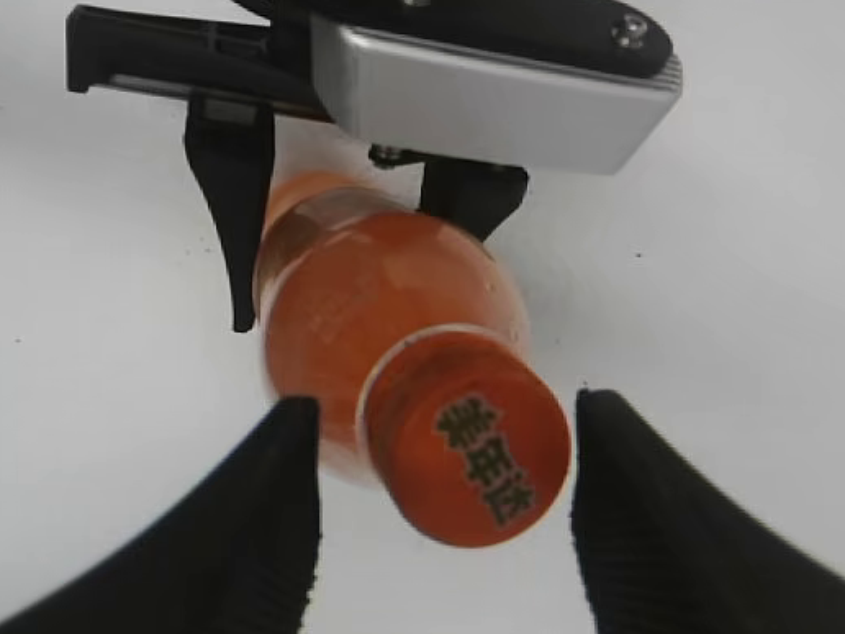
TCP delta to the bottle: left 1.0 cm / up 1.2 cm / forward 2.2 cm
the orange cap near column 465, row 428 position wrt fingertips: right 0.2 cm / up 0.9 cm / back 0.5 cm
